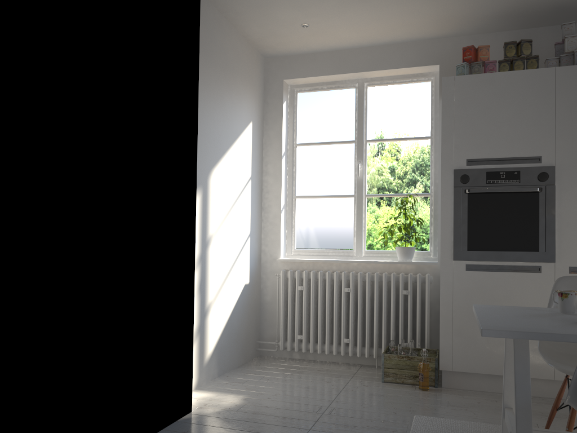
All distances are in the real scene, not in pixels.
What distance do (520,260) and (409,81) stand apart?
5.83 feet

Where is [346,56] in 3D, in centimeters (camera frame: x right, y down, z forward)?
(48, -149, 412)

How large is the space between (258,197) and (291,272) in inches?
27.8

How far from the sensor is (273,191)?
14.1ft

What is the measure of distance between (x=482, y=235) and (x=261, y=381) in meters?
1.78

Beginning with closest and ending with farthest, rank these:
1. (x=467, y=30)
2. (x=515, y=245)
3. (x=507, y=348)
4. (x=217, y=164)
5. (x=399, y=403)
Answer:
(x=507, y=348)
(x=399, y=403)
(x=515, y=245)
(x=217, y=164)
(x=467, y=30)

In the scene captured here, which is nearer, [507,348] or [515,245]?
[507,348]

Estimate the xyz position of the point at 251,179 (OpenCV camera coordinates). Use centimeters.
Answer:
(-31, -47, 408)

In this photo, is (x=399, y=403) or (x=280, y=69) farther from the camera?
(x=280, y=69)

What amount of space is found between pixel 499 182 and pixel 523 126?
39 centimetres

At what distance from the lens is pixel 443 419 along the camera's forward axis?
2.69 meters

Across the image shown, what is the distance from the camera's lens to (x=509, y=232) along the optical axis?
10.6ft

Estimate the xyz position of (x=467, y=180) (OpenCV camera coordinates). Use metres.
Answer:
(1.18, -0.36, 3.28)

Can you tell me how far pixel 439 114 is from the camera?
388 cm

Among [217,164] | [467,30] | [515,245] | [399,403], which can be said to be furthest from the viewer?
[467,30]

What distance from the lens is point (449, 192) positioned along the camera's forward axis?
11.0 feet

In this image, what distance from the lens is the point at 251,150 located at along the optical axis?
408 cm

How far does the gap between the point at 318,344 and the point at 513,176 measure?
1.89 m

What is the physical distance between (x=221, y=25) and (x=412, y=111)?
9.67 meters

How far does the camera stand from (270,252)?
14.1 feet

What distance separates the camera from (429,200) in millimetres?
12327

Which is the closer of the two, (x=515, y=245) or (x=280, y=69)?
(x=515, y=245)

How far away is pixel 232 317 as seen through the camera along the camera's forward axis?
375cm
